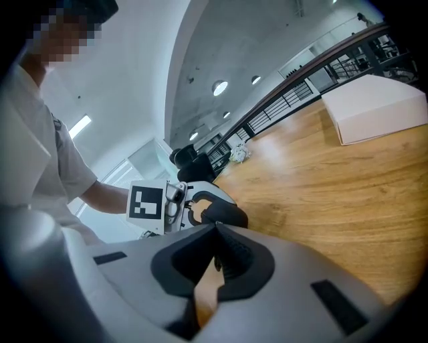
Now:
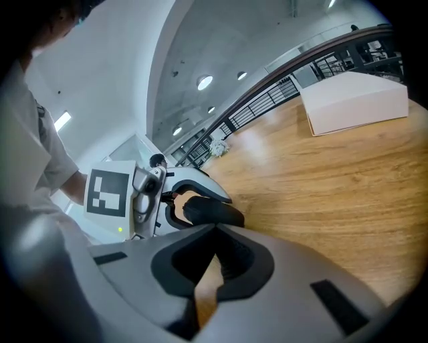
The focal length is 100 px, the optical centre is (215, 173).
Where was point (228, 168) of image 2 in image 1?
[253, 175]
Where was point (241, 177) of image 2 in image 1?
[269, 186]
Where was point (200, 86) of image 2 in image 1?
[215, 92]
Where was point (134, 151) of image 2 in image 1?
[152, 155]
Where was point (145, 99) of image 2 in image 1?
[163, 105]
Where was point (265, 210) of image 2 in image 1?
[300, 221]
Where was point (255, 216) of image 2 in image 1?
[291, 227]
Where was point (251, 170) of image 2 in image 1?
[281, 179]
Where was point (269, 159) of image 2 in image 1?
[298, 167]
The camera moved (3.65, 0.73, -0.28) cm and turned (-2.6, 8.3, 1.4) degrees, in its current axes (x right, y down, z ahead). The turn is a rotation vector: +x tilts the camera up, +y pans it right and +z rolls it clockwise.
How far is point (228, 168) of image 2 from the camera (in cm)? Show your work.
In image 1: (253, 175)
Lens distortion: small
Without the rotation = (253, 175) rotated by (2.6, -8.3, -1.4) degrees = (237, 170)
Shift in x = 237 - 228 = 9 px, too small to triangulate
Depth: about 37.0 cm
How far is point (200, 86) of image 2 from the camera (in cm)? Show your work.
In image 1: (215, 92)
Lens distortion: too large to triangulate
Depth: about 225.0 cm
